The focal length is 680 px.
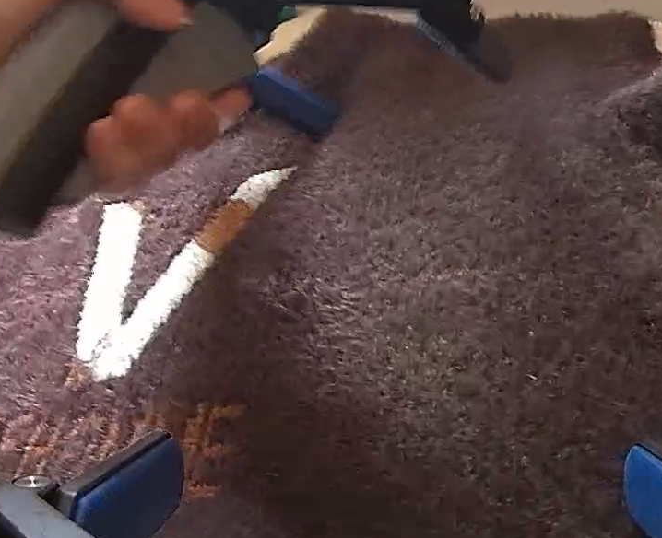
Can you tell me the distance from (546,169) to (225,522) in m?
0.157

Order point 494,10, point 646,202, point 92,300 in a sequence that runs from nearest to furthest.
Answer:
point 646,202 < point 92,300 < point 494,10

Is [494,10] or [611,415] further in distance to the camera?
[494,10]

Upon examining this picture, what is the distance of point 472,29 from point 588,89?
0.189 feet

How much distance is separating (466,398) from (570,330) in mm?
34

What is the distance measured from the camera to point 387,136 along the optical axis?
0.975 ft

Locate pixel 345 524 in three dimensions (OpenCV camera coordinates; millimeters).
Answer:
(3, 64, 164)

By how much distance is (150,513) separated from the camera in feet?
0.376

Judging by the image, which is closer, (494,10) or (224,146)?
(224,146)

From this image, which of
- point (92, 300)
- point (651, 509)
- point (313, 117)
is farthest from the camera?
point (313, 117)

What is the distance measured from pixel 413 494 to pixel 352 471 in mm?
19

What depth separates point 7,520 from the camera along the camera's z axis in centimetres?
7.8

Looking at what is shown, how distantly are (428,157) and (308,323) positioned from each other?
0.301 feet

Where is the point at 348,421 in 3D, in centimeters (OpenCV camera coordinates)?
(0.5, 4.2, 18.8)

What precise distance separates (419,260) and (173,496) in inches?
5.03

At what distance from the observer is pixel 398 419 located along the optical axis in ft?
0.598

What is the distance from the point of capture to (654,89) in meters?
0.209

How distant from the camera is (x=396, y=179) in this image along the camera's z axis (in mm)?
270

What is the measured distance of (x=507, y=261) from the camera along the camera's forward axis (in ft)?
0.684

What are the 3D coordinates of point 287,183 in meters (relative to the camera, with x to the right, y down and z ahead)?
(-0.019, -0.037, 0.297)

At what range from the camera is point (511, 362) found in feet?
0.590

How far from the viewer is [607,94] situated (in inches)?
9.68

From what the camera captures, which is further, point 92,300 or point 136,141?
point 92,300
